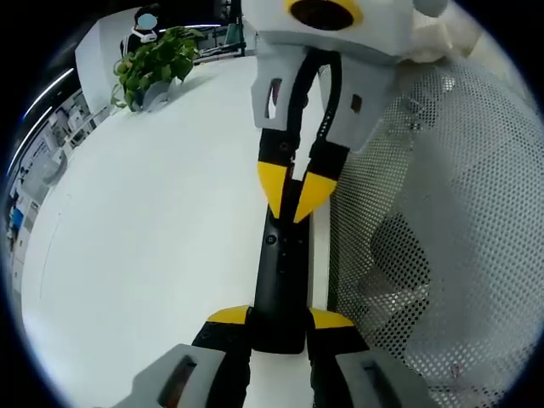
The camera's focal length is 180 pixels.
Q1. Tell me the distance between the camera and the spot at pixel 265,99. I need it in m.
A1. The camera is separated from the spot at pixel 265,99 by 0.092 m.

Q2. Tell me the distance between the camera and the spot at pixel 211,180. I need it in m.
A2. The camera is separated from the spot at pixel 211,180 by 0.197 m.

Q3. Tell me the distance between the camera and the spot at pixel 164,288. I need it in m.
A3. The camera is separated from the spot at pixel 164,288 by 0.130 m.

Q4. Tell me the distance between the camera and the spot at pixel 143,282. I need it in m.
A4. The camera is separated from the spot at pixel 143,282 by 0.130 m.

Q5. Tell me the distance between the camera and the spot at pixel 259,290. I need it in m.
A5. The camera is separated from the spot at pixel 259,290 by 0.124 m.

